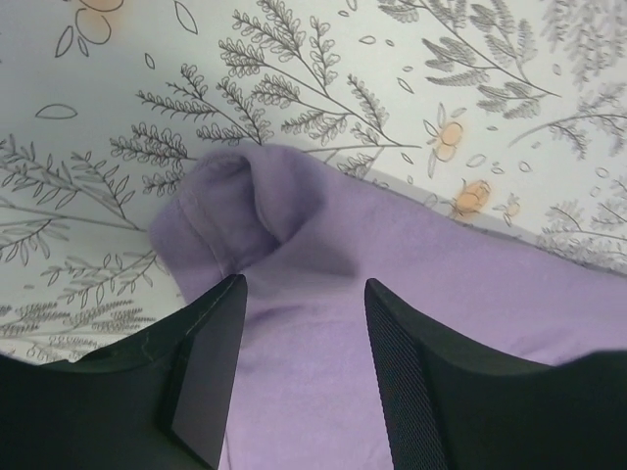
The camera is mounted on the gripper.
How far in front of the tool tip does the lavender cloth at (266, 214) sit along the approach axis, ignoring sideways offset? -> 2.3 cm
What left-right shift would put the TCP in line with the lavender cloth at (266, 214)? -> left 1.4 cm
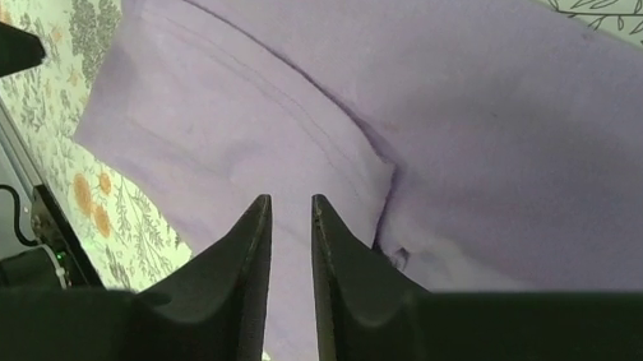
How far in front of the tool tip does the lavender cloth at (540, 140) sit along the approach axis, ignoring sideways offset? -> 1.7 cm
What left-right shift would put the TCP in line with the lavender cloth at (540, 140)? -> right 7.6 cm
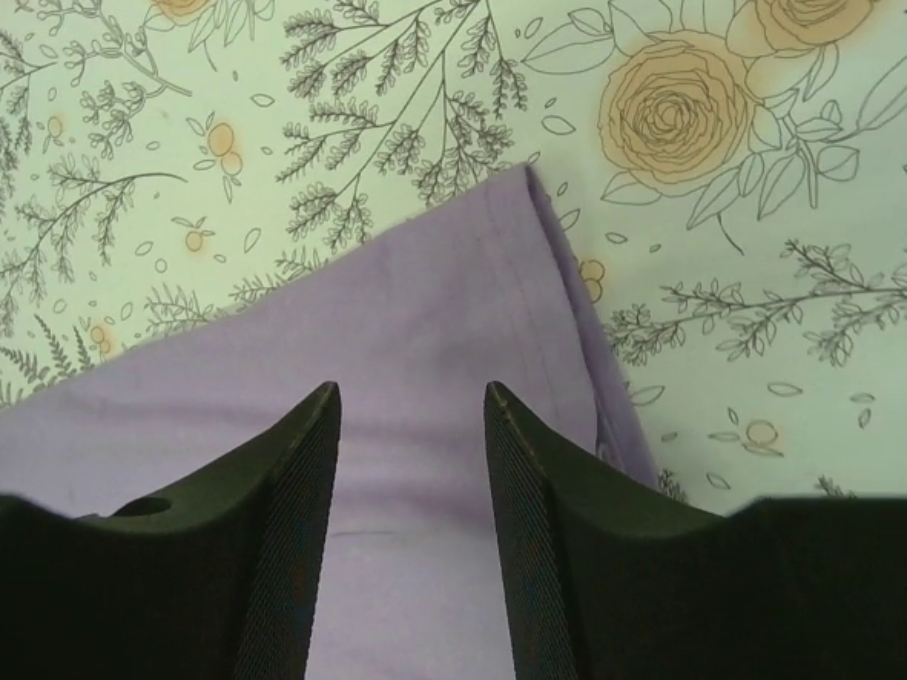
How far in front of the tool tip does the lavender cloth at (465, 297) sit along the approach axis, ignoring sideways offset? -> 5.1 cm
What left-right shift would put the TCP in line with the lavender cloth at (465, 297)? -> right 1.7 cm
